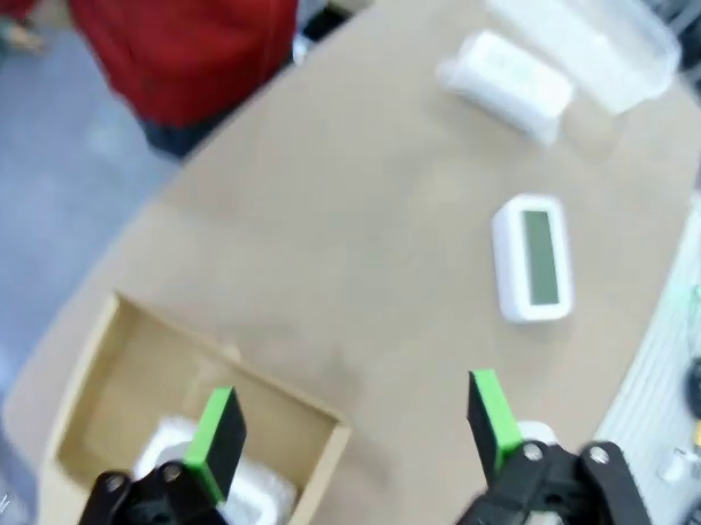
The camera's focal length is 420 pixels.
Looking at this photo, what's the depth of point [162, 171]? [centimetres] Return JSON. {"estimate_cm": 141.4}
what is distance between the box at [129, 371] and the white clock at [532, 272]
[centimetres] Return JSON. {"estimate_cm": 45.1}
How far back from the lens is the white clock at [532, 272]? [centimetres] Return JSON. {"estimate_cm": 42.6}
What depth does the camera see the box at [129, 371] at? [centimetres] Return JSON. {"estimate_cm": 39.6}
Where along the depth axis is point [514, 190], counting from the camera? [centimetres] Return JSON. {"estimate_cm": 49.7}
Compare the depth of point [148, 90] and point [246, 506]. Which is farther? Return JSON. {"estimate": "point [148, 90]"}
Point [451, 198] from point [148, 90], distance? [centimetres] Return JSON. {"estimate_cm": 44.6}
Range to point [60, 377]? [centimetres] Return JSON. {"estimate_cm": 38.4}
